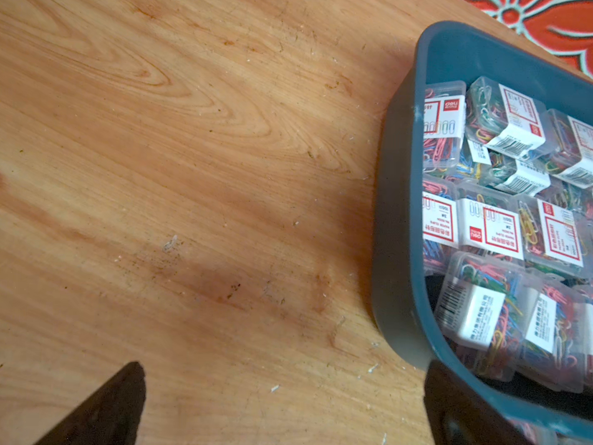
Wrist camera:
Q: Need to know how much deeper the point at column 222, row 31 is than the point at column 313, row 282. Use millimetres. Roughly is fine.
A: ~49 mm.
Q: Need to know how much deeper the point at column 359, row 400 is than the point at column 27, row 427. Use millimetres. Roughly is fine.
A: ~49 mm.
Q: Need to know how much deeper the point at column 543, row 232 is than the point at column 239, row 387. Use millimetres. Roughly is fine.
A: ~69 mm.
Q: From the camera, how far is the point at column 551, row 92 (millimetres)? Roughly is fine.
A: ~258 mm.
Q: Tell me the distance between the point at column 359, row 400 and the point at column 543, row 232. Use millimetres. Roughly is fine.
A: ~192 mm.
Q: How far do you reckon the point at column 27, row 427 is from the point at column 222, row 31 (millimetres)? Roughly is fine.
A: ~285 mm.
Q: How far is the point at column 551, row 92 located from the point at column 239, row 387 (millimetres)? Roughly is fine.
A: ~340 mm.
